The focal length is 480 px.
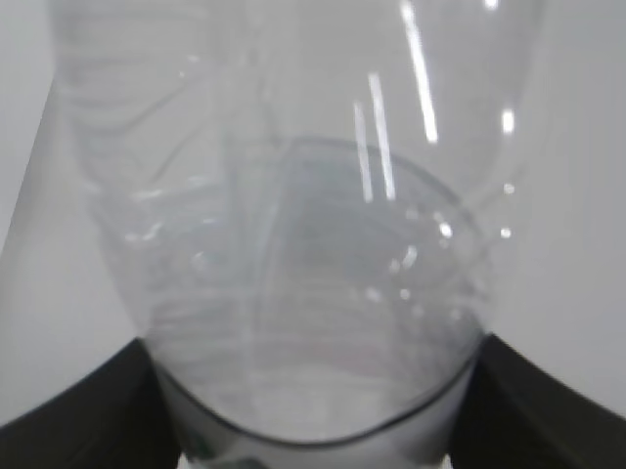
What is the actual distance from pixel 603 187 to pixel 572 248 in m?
0.039

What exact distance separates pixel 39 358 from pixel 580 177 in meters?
0.382

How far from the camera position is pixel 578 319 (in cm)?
25.9

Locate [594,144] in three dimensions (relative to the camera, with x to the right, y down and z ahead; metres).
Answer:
(0.159, -0.041, 0.276)

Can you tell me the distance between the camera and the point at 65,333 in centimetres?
34.8

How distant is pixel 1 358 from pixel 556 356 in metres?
0.383

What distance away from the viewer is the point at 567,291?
264 millimetres

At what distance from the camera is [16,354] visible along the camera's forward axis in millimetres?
361

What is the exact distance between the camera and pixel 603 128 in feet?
0.903

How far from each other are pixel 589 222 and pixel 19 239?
0.388 m

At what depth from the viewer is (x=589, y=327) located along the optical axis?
257 mm

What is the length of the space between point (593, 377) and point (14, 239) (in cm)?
39.5

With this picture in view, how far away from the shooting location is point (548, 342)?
0.260m

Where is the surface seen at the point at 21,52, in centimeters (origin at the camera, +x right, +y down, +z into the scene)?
(-22.3, -12.5, 36.6)

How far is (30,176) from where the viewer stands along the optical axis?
0.367 metres

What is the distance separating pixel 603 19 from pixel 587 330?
0.588ft

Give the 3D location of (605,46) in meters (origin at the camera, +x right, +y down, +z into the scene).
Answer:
(0.168, -0.099, 0.280)

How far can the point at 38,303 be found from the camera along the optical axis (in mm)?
357
